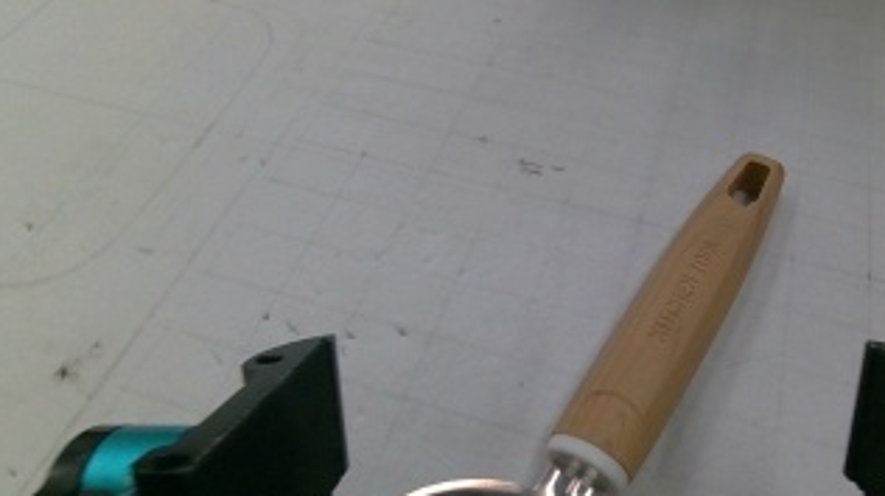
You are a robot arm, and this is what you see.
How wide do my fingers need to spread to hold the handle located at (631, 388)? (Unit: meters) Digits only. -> 0.02
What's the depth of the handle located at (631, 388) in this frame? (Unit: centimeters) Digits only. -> 14
